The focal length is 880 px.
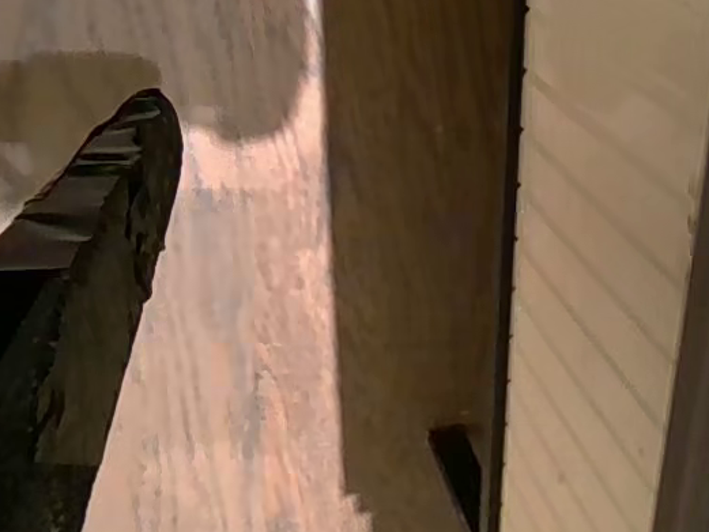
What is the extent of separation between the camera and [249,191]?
415mm

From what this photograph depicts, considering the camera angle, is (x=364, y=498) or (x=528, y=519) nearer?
(x=528, y=519)

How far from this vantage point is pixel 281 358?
463 millimetres

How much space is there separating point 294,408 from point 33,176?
0.589 ft

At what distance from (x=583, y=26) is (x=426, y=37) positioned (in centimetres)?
15.8

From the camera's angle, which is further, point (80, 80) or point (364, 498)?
point (364, 498)

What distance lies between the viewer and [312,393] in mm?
477

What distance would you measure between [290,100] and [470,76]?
85 millimetres

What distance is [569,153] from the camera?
264mm

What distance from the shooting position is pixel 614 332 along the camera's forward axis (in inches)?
9.80

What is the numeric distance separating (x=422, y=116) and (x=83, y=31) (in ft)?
0.502

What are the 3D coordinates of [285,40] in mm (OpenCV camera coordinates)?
(-29, -99, 384)

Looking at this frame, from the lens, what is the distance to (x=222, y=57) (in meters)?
0.383

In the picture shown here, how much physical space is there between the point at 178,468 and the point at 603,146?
1.052ft

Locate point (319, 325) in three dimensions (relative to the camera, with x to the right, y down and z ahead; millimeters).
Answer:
(-16, 30, 458)

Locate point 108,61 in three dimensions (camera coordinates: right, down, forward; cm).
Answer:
(-10.2, -8.6, 37.4)

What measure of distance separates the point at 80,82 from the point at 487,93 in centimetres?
18.2

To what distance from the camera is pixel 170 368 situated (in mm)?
451

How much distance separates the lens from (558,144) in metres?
0.271

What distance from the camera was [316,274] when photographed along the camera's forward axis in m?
0.443
